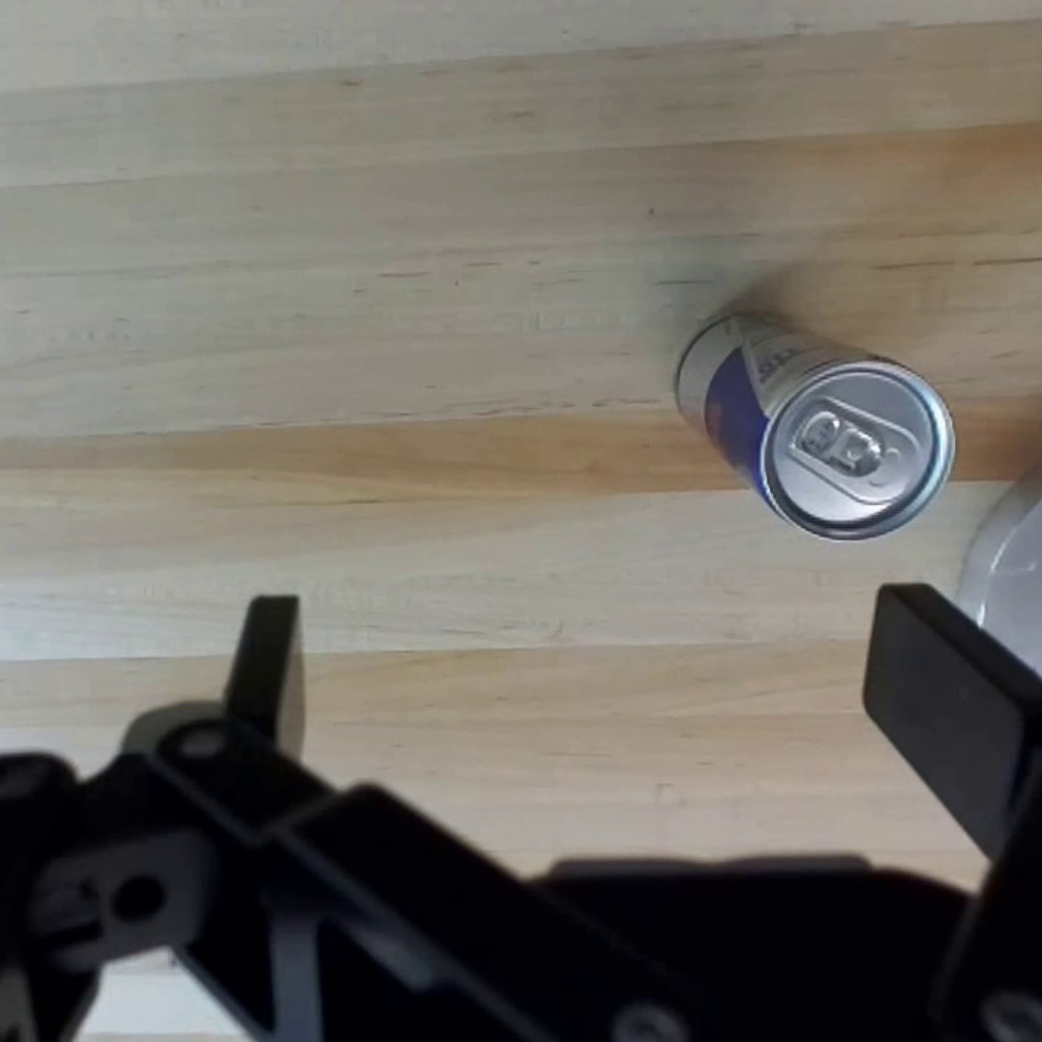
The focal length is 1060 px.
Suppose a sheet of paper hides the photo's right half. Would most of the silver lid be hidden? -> Yes
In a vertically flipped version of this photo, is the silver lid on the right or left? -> Right
